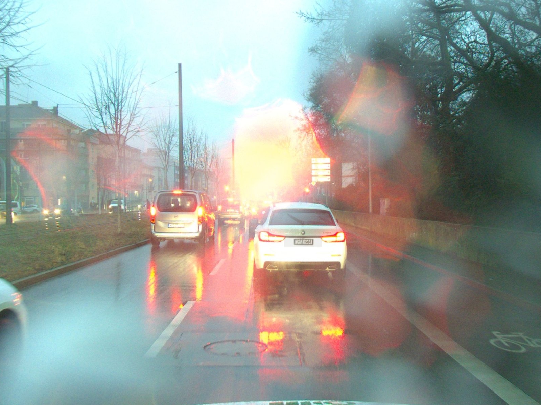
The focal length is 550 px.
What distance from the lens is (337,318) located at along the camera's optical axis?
9794 millimetres

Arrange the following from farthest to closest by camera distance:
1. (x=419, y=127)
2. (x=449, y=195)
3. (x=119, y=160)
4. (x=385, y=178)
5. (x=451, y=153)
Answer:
(x=385, y=178) > (x=419, y=127) > (x=119, y=160) > (x=449, y=195) > (x=451, y=153)

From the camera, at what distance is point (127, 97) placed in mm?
21446

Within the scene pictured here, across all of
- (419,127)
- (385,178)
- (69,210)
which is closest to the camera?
(419,127)

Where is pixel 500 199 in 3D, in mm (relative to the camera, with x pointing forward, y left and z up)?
(14662, -6246, 68)

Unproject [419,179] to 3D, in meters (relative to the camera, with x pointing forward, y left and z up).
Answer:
(22.60, -6.22, 0.91)

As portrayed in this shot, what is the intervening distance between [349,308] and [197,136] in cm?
3282

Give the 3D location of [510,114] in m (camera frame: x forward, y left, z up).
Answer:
(15.48, -6.88, 2.40)

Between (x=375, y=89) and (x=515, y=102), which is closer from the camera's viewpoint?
(x=515, y=102)

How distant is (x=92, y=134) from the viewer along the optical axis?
68.9 feet

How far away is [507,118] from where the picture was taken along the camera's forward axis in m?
15.4

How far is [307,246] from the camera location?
9925 mm

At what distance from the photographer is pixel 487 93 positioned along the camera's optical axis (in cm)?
1517

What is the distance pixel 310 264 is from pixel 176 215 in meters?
8.37

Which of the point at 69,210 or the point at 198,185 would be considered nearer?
the point at 198,185

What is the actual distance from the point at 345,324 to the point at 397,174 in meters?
15.7

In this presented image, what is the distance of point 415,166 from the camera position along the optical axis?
2323 centimetres

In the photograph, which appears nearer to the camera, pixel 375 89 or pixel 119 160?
pixel 119 160

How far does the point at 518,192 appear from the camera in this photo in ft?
41.7

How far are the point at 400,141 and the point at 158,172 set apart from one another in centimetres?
1277

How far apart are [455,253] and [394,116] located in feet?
35.2

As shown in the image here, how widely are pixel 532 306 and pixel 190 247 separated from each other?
11346mm

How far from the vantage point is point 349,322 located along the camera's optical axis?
9.77m
